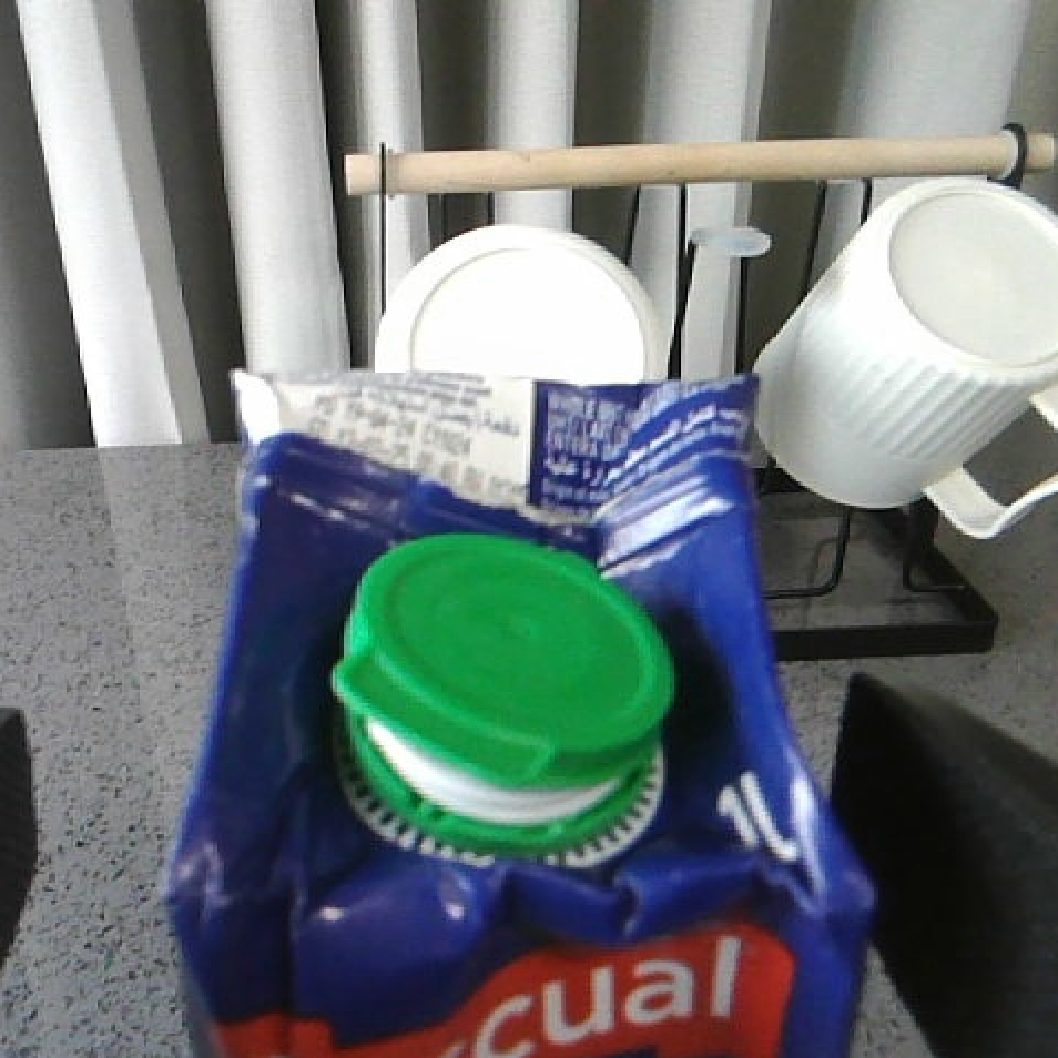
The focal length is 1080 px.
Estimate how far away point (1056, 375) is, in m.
0.32
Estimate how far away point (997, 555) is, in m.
0.47
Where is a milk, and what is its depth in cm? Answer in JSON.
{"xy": [504, 890], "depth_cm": 9.3}
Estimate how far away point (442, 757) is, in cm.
8.9
